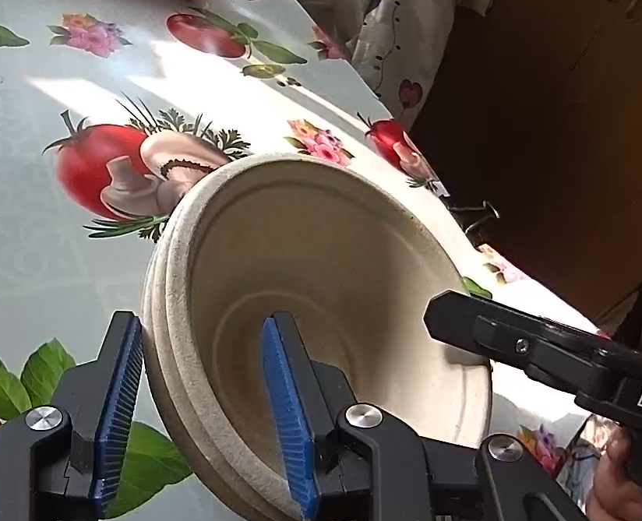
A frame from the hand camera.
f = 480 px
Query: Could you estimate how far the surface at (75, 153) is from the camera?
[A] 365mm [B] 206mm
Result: B
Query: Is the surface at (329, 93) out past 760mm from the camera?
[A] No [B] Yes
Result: A
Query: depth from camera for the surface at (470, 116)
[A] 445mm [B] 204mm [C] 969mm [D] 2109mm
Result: C
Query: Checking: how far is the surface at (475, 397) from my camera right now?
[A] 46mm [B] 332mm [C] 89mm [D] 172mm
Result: D
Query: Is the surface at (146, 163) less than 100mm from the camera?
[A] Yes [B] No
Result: B
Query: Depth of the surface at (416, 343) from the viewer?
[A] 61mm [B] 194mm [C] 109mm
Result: B
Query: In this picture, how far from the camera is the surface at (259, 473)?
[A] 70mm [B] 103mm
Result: B
